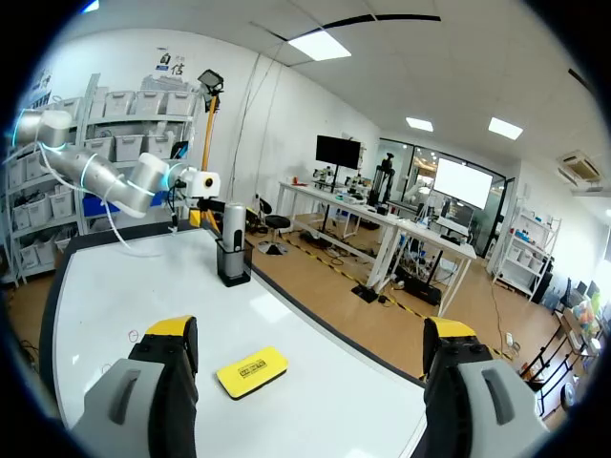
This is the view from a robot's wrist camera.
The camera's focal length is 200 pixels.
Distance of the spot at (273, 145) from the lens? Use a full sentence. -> The spot at (273, 145) sits 2.89 metres from the camera.
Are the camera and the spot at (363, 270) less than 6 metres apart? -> yes
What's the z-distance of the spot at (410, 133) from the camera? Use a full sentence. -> The spot at (410, 133) is at a depth of 4.70 metres.
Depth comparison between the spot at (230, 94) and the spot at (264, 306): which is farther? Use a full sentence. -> Comparing how far the spot at (230, 94) and the spot at (264, 306) are from the camera, the farther is the spot at (230, 94).
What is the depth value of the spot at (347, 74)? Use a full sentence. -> The scene depth at the spot at (347, 74) is 2.47 metres.
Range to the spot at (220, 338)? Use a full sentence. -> The spot at (220, 338) has a depth from the camera of 0.30 metres.
